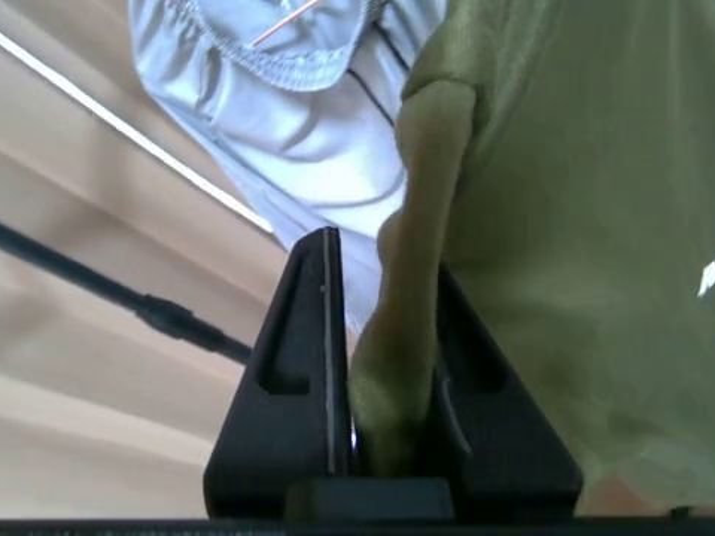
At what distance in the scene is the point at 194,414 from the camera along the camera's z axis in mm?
888

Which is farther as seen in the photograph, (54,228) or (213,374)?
(213,374)

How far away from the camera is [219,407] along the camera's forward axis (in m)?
0.919

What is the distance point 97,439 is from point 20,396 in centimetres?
15.6

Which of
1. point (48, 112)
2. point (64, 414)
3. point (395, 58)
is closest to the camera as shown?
point (395, 58)

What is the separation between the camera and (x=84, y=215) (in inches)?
25.77

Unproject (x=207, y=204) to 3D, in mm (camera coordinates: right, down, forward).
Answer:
(-245, -104, 776)

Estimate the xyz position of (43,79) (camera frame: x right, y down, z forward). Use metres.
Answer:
(-0.395, -0.238, 0.580)

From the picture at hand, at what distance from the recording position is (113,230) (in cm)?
68.8

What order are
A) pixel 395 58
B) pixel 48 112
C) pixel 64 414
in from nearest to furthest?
pixel 395 58 → pixel 48 112 → pixel 64 414

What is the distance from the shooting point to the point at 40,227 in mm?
622

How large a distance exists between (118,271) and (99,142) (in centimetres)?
18.9

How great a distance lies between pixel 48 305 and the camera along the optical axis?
66.5 cm

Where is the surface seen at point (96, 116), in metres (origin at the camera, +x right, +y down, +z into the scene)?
(-0.354, -0.205, 0.630)

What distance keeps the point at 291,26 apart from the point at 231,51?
6.4cm

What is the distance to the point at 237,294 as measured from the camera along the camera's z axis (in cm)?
86.0

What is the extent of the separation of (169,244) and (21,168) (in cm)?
22.5

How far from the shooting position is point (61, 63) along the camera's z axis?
22.96 inches

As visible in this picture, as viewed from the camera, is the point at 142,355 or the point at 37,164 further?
the point at 142,355

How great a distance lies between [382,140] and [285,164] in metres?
0.128

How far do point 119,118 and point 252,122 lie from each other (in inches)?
10.21

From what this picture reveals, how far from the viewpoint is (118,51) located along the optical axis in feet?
2.004
